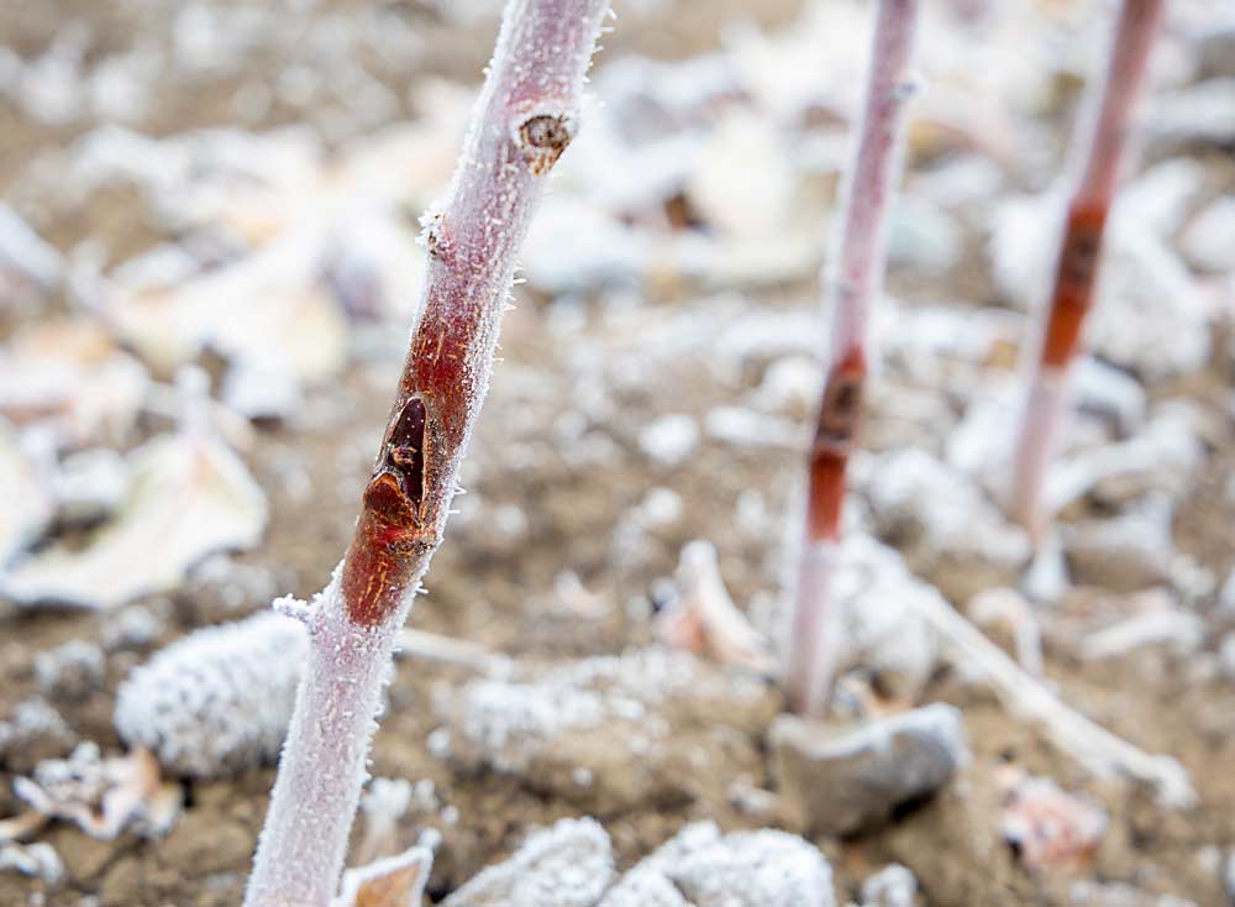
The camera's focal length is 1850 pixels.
Operator: What's the camera depth reading for the graft scar at <394, 517>? No need to be exact. Spell it out.
Robot: twenty-six centimetres
Operator: How far does the white rock at <216, 696> sit from the stone on soil at <863, 765>? No need to be exact. Spell it out.
Robot: twelve centimetres
Operator: is the white rock at <216, 696> closer than 70 centimetres to the camera
Answer yes or no.
Robot: yes
Operator: is the stone on soil at <863, 765> further away than 58 centimetres from cam
Answer yes or no.
Robot: no
Operator: Which sits closer to the camera, the spot at <567, 98> or the spot at <1184, 556>, in this frame?
Robot: the spot at <567, 98>
